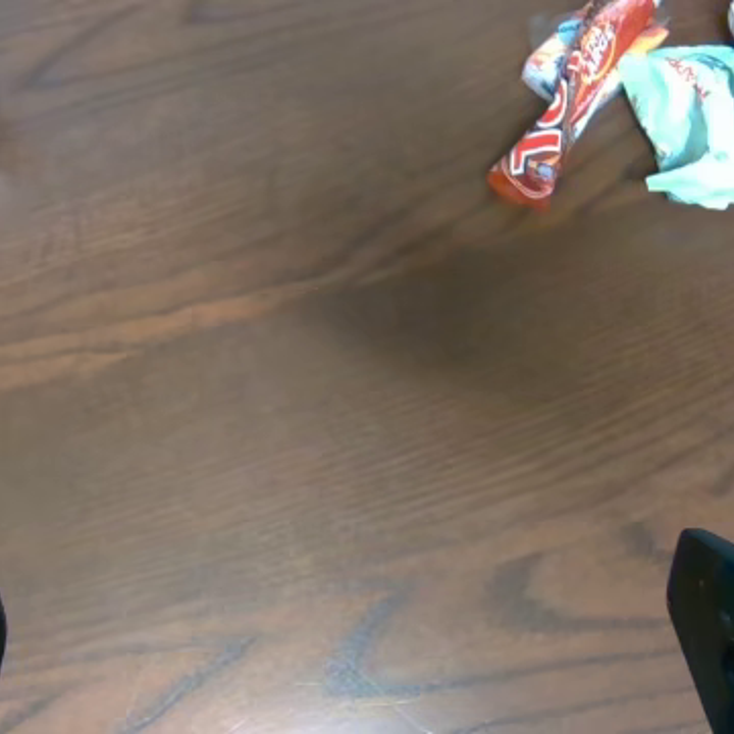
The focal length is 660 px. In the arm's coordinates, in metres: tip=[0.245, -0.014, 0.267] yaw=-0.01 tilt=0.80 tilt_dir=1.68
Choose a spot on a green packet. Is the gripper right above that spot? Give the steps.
Green packet: pixel (714, 139)
Where the gripper would land: (378, 614)
Offset right in the picture ≈ 0.195 m
Offset up in the picture ≈ 0.248 m
Picture right, in the arm's axes = (cos(yaw), sin(yaw)) = (cos(-0.01), sin(-0.01)) = (1.000, -0.010)
Picture up, in the arm's axes = (-sin(yaw), cos(yaw)) = (0.010, 1.000)
Move = offset right × picture right + offset up × picture up = 0.195 × (1.000, -0.010) + 0.248 × (0.010, 1.000) = (0.197, 0.246) m
Goal = tip + move = (0.245, -0.014) + (0.197, 0.246) = (0.442, 0.232) m
Distance to move = √(0.197² + 0.246²) = 0.315 m
Lined up (within 0.02 m)? 0.315 ≥ 0.02, so no
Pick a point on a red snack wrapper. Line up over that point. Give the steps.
Red snack wrapper: pixel (522, 174)
Where the gripper would land: (378, 614)
Offset right in the picture ≈ 0.094 m
Offset up in the picture ≈ 0.248 m
Picture right, in the arm's axes = (cos(yaw), sin(yaw)) = (cos(-0.01), sin(-0.01)) = (1.000, -0.010)
Picture up, in the arm's axes = (-sin(yaw), cos(yaw)) = (0.010, 1.000)
Move = offset right × picture right + offset up × picture up = 0.094 × (1.000, -0.010) + 0.248 × (0.010, 1.000) = (0.096, 0.247) m
Goal = tip + move = (0.245, -0.014) + (0.096, 0.247) = (0.341, 0.233) m
Distance to move = √(0.096² + 0.247²) = 0.265 m
Already lined up (within 0.02 m)? 0.265 ≥ 0.02, so no
